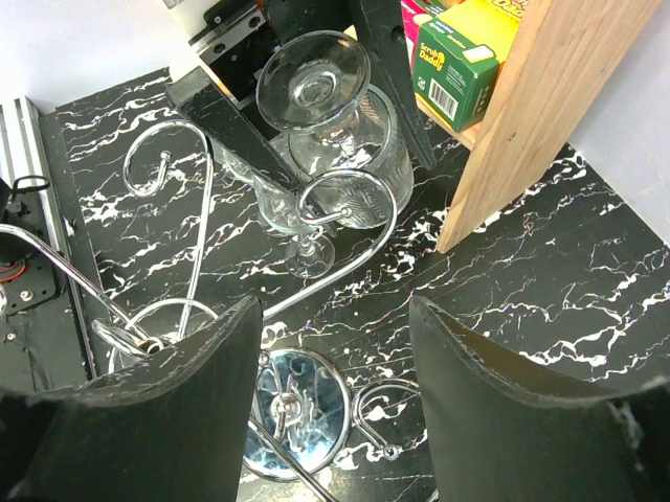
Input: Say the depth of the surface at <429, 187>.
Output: 59.9 centimeters
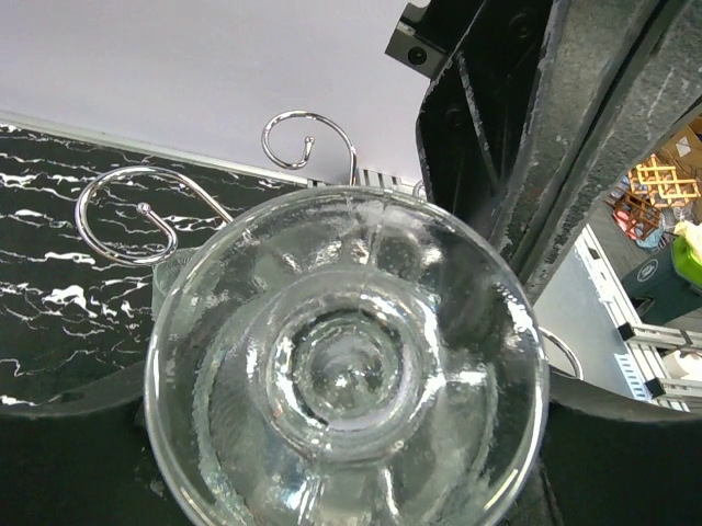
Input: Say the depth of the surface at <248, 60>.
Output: 62.7 centimeters
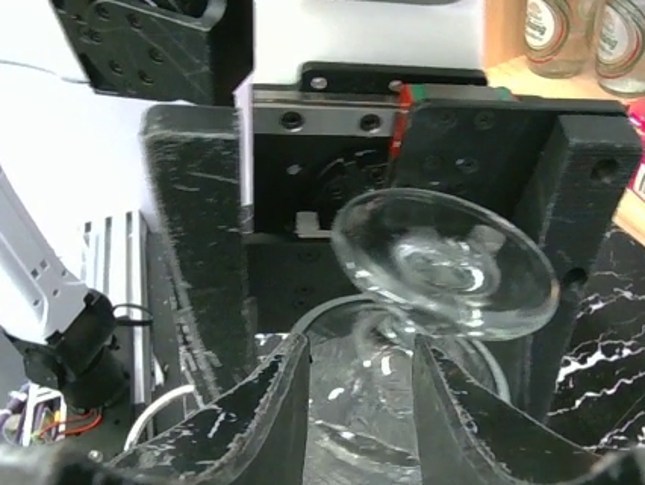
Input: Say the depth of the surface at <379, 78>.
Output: 14.9 centimeters
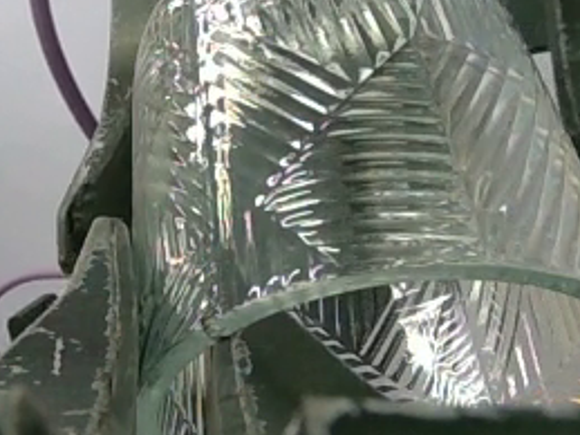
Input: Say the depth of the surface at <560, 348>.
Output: 13.8 centimeters
